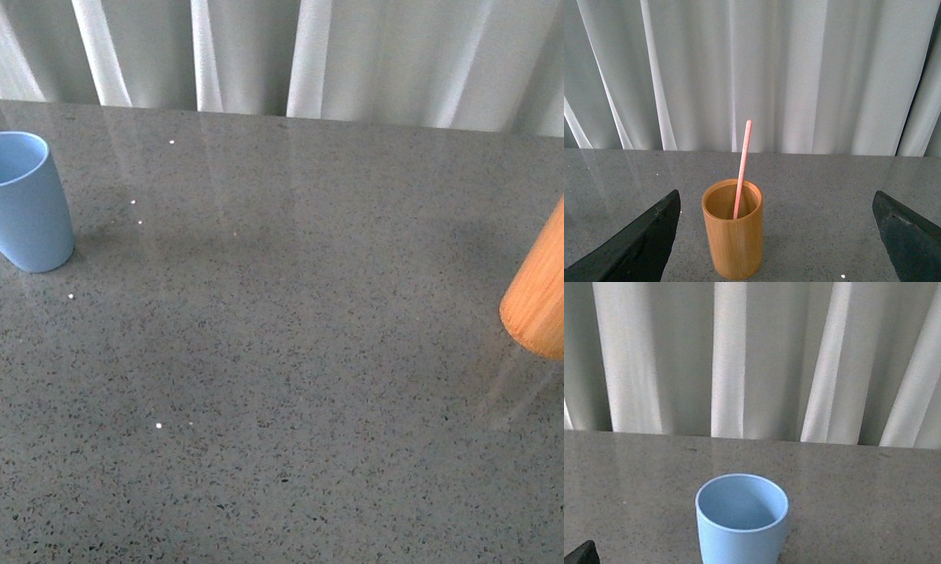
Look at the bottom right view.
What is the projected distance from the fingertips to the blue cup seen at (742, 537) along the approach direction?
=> 0.196 m
